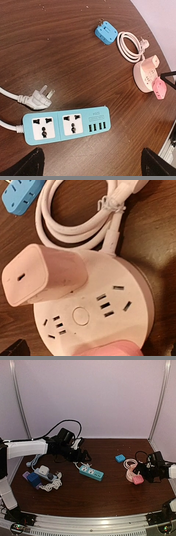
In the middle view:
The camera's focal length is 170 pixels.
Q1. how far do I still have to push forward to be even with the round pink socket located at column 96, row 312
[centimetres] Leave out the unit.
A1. 2.7

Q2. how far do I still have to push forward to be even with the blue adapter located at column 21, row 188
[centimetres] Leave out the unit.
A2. 14.2

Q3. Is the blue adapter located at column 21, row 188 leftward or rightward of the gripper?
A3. left

